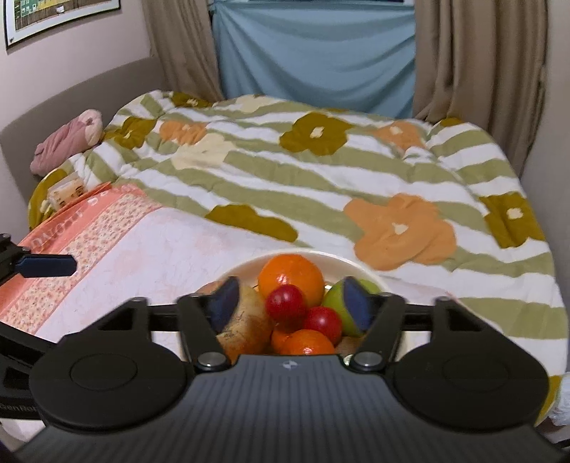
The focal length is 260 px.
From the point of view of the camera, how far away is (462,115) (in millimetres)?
854

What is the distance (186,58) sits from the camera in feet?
4.300

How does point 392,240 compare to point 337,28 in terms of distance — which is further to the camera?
point 337,28

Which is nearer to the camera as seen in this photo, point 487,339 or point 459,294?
point 487,339

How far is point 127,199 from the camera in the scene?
0.431m

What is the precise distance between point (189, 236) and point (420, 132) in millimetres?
981

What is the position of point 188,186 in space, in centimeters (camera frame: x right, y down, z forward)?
(-31.4, -10.3, 79.9)

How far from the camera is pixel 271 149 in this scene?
88.1 cm

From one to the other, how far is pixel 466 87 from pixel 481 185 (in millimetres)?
425

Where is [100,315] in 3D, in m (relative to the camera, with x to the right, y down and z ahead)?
(-0.227, 0.117, 0.248)

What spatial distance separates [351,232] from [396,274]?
0.136 metres

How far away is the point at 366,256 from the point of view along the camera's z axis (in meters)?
0.533

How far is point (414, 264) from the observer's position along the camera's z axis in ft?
1.676

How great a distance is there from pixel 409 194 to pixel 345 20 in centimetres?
100.6

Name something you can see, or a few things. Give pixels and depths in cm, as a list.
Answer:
- red fruit [285, 303]: 18.7 cm
- blue sheet [314, 53]: 121.3 cm
- pink soft toy [68, 141]: 81.4 cm
- bowl [341, 261]: 25.7 cm
- orange [290, 274]: 22.4 cm

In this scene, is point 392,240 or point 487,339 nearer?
point 487,339

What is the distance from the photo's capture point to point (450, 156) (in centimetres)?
80.2

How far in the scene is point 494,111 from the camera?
0.842 m
